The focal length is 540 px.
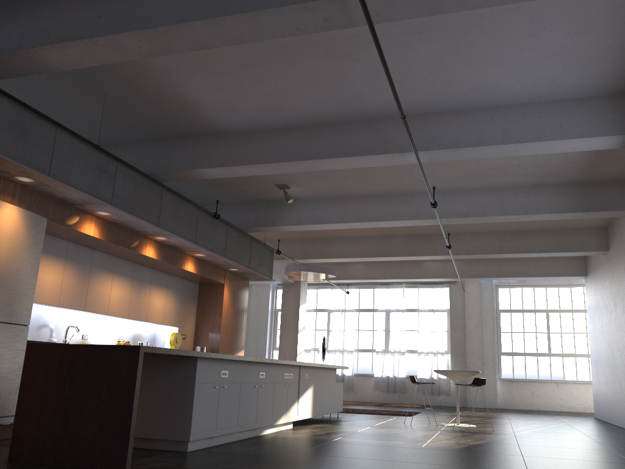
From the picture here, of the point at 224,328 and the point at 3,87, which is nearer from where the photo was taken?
the point at 3,87

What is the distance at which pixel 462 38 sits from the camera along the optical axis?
5.20 meters

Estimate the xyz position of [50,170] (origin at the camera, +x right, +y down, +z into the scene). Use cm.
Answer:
(-304, -81, 577)

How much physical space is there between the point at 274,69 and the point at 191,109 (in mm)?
1520

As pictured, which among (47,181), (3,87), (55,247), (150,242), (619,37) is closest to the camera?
(619,37)

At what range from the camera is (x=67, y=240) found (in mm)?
7341

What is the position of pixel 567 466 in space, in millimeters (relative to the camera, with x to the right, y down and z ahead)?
(2257, 2139, 5258)

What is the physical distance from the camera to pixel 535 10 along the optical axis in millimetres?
4768

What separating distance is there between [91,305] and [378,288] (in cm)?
1154

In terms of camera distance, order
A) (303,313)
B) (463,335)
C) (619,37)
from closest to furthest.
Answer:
1. (619,37)
2. (303,313)
3. (463,335)

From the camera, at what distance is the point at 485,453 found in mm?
5985

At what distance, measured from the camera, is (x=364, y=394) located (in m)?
17.4

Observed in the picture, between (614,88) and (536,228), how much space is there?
5767 millimetres

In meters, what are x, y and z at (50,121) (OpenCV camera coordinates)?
(-2.99, -1.31, 5.67)

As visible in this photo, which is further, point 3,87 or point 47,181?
point 3,87

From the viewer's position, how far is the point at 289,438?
6.70 m

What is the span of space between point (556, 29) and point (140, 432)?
5.58m

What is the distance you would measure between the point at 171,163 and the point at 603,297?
31.2 feet

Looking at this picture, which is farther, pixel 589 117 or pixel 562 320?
pixel 562 320

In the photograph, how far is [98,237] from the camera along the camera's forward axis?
715 centimetres

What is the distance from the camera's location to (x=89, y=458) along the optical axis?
4262mm

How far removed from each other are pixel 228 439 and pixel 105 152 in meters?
3.67

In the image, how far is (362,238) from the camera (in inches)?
499
